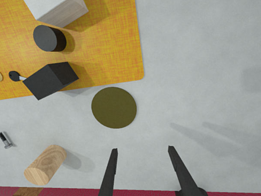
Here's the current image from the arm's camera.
[INFO] the key seen at x=15, y=76 distance to camera: 9.8 inches
[INFO] pixel x=249, y=119 depth (from camera): 9.6 inches
[INFO] sensor-to-pixel x=28, y=169 distance: 10.1 inches
[INFO] camera range to the coaster seen at x=114, y=107: 10.1 inches
[INFO] the bolt seen at x=4, y=141 z-depth: 12.4 inches
[INFO] the block seen at x=50, y=79 camera range: 7.6 inches
[INFO] true distance the cylinder seen at x=49, y=39 to the key seen at x=15, y=76: 5.1 inches
[INFO] the cylinder seen at x=49, y=39 vs pixel x=68, y=108 farther: Pixel x=68, y=108
